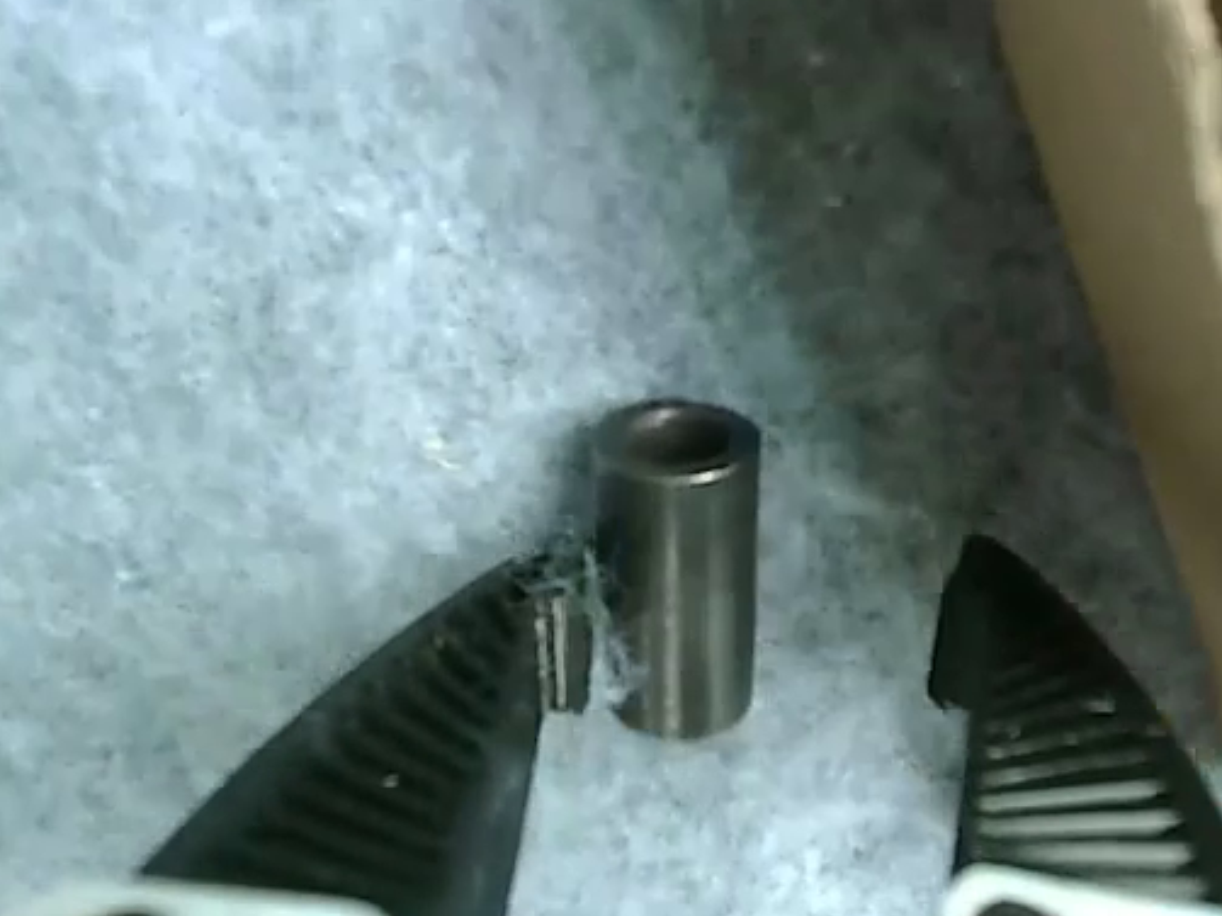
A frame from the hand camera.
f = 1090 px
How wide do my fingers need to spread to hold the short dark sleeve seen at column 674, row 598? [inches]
0.6in.
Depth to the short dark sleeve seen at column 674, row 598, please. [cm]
11.0cm.
